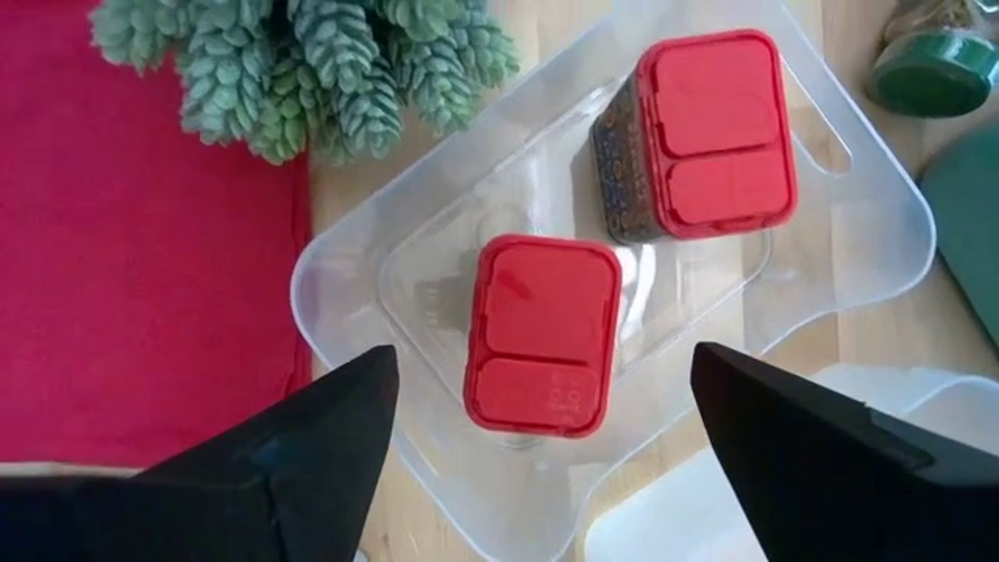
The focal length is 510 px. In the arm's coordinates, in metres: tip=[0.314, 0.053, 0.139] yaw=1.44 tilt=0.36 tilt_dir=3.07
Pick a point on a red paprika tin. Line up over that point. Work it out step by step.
Red paprika tin: pixel (550, 280)
Spot straight below the gripper: (535, 334)
Gap right in the image ≈ 0.005 m
Gap up in the image ≈ 0.018 m
Image right, in the arm's axes = (cos(yaw), sin(yaw)) = (cos(1.44), sin(1.44)) = (0.130, 0.991)
Image up, in the arm's axes = (-sin(yaw), cos(yaw)) = (-0.991, 0.130)
Move = gap right × image right + gap up × image up = 0.005 × (0.130, 0.991) + 0.018 × (-0.991, 0.130) = (-0.017, 0.007) m
New position = tip + move = (0.314, 0.053) + (-0.017, 0.007) = (0.297, 0.060) m
Distance to move = √((-0.017)² + 0.007²) = 0.018 m
Lined up to begin with (within 0.02 m)? 0.018 < 0.02, so yes
